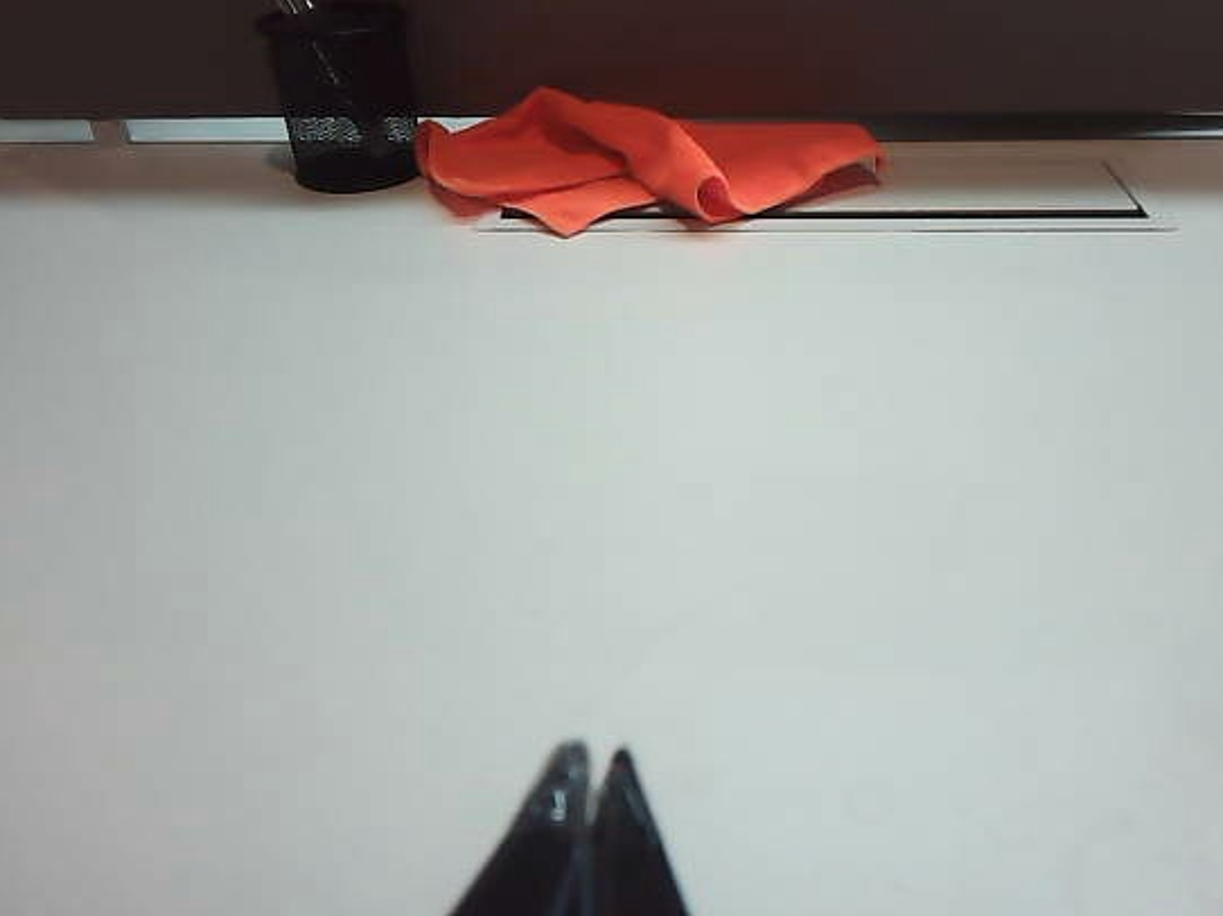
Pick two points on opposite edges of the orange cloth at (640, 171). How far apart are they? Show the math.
Real size: about 26.5 cm
Edge pixels: (415, 145), (805, 191)
Size in pixels = sqrt((805 - 415)^2 + (191 - 145)^2) = 393 px
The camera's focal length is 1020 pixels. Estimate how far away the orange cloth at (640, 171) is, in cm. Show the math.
Distance from the camera = focal length * real size / size in pixels = 1020 * 26.5 / 393 = 68.8 cm
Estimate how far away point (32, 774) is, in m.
0.289
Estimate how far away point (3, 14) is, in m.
0.707
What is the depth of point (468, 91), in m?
0.718
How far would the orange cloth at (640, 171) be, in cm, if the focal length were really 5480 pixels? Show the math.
Distance from the camera = focal length * real size / size in pixels = 5480 * 26.5 / 393 = 369.5 cm
